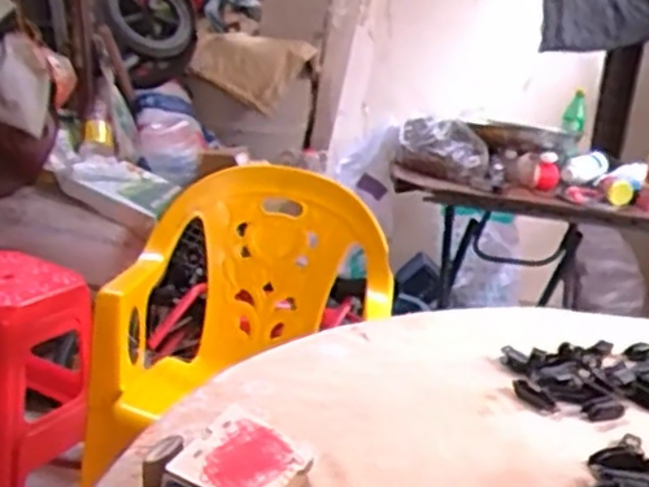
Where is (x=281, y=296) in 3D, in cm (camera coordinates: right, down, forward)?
(-10.2, 12.4, 182.3)

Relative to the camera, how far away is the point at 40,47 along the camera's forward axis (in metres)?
2.52

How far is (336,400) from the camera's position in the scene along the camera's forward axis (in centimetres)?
76.8

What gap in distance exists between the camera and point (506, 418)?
31.14 inches

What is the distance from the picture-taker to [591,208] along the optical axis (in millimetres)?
2113

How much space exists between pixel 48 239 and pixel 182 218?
0.81 metres

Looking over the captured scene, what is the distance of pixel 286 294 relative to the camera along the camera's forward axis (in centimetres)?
181.9

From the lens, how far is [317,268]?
179.2 cm

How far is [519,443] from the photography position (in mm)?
742

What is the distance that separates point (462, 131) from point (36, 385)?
4.351ft

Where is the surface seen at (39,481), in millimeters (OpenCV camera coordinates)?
(-662, 552, 1783)

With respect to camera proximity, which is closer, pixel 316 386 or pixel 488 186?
pixel 316 386

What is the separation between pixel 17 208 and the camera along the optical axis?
2.34 meters

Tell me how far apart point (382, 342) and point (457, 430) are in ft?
0.63

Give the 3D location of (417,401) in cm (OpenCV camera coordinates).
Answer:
(9.4, 16.1, 79.6)

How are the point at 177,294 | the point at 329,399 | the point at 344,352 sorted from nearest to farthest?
1. the point at 329,399
2. the point at 344,352
3. the point at 177,294

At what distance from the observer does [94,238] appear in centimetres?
237.5

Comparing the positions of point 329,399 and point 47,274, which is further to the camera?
point 47,274

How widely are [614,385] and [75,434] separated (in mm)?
1325

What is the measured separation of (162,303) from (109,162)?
532 mm

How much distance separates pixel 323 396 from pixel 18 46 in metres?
2.14

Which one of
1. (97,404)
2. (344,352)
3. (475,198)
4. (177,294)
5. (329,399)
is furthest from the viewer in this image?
(177,294)
